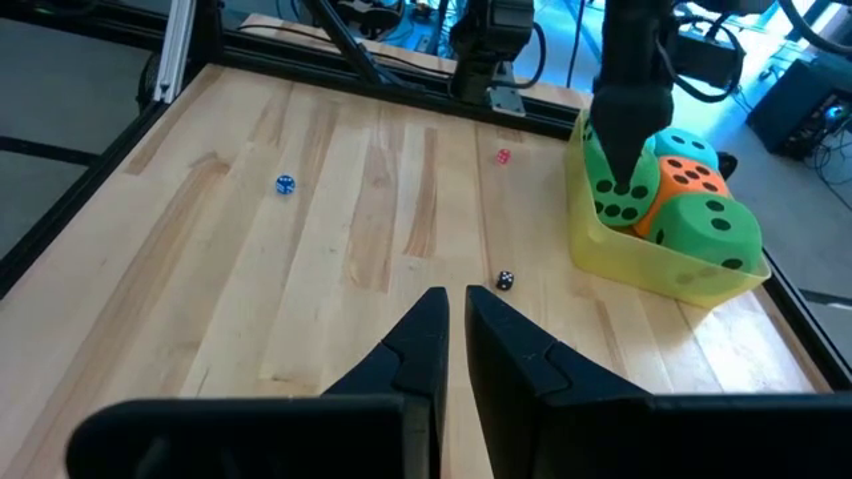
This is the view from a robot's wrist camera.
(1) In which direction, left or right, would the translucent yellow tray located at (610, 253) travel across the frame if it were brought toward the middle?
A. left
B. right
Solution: A
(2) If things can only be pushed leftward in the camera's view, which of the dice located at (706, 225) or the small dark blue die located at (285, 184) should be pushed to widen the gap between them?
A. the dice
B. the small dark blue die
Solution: B
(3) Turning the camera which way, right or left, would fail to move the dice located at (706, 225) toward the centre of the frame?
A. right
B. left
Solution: B
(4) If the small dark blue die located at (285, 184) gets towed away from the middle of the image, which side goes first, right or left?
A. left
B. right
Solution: A
